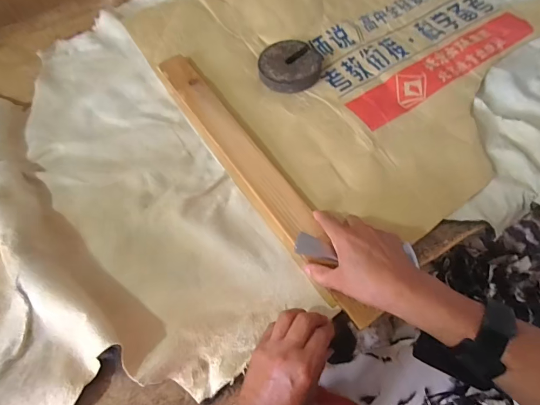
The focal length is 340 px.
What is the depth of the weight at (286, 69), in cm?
53.9
